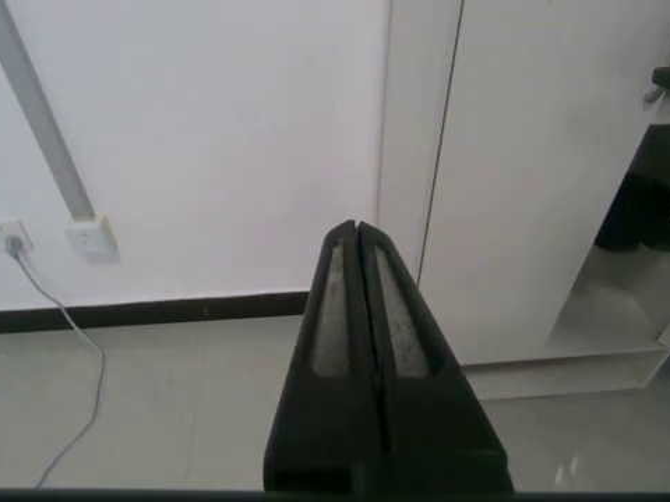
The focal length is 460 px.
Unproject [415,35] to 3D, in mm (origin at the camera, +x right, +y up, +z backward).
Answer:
(83, 226, -485)

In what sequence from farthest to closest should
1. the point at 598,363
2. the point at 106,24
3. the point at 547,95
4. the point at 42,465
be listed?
the point at 598,363 → the point at 42,465 → the point at 106,24 → the point at 547,95

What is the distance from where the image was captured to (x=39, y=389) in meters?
0.775

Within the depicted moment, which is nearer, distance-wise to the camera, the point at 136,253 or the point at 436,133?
the point at 436,133

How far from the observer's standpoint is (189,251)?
0.793m

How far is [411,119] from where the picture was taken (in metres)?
0.526

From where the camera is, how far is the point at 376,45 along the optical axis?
24.42 inches

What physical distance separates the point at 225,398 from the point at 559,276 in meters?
0.555

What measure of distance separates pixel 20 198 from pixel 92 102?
21.3 centimetres

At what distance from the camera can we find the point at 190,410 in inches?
29.81

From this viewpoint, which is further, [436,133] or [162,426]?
[162,426]

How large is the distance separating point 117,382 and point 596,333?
2.652ft

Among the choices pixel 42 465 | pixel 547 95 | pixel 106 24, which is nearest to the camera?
pixel 547 95

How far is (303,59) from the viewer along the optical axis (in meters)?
0.621

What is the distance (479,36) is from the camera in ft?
1.281

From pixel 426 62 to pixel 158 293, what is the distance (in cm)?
63.3

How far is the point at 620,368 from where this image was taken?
822mm

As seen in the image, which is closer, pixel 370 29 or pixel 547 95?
pixel 547 95

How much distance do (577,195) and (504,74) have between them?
0.596ft

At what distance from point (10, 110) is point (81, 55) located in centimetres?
13.5

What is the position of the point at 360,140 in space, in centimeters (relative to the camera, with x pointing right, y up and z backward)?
(3.7, 16.8, -70.1)

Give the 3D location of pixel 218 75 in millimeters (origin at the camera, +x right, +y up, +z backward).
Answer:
(-161, 239, -620)

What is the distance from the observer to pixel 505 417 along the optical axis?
77.0 centimetres
